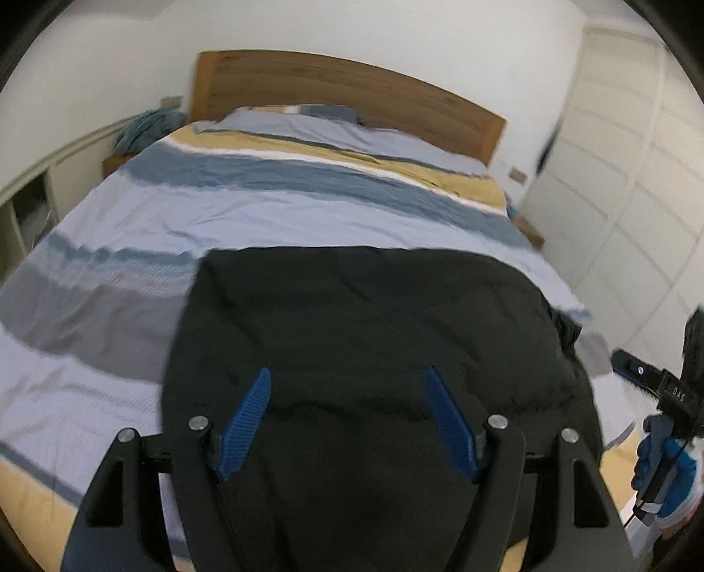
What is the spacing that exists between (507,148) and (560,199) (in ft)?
1.66

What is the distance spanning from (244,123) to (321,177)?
2.021 feet

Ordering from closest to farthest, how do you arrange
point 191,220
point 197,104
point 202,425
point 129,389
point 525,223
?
point 202,425 → point 129,389 → point 191,220 → point 197,104 → point 525,223

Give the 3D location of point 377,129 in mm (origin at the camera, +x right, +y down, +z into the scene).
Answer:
(149, -856, 1199)

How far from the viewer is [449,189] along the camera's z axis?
1140mm

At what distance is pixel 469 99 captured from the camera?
119.3cm

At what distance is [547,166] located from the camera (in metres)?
1.42

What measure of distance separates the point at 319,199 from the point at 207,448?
699mm

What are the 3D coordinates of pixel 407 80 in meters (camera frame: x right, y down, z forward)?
(0.329, -1.192, 1.121)

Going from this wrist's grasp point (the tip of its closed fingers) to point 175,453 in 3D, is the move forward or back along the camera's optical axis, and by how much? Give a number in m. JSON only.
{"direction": "back", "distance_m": 0.076}

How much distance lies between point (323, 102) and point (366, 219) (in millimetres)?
1024

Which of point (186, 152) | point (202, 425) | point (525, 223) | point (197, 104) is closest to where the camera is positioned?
point (202, 425)

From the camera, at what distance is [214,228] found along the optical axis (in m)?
0.50

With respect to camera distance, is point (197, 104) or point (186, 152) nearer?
point (186, 152)

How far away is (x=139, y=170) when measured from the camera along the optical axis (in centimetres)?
58.7

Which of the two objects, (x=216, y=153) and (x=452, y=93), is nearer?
(x=216, y=153)

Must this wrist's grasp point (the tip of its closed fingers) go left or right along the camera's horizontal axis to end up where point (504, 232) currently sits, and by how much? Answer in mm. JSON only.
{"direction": "right", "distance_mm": 635}

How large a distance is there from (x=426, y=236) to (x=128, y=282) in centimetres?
68.9

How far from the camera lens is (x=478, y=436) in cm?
6.7

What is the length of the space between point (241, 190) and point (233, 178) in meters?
0.09

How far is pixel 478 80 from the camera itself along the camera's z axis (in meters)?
1.10

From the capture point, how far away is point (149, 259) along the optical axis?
0.39 m

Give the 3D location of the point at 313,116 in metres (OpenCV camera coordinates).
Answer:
(-0.174, -0.908, 1.144)

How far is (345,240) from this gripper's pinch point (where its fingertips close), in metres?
0.47

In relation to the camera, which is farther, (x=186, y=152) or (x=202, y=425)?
(x=186, y=152)

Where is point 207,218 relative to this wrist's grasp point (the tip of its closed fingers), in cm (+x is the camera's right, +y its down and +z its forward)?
(-31.0, -20.5, 39.1)

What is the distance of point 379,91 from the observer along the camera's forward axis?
45.84 inches
